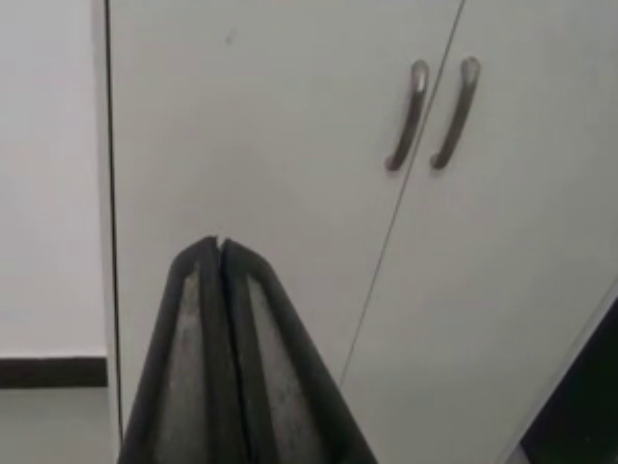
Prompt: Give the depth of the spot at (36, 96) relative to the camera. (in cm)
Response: ~85.9 cm

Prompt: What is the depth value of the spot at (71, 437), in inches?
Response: ~44.8 in

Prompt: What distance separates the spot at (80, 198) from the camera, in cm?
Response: ~96.2 cm

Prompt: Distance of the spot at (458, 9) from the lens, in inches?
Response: ~22.8 in

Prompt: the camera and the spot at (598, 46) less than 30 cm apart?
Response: no

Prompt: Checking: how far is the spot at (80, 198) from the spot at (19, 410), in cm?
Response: ~46.3 cm

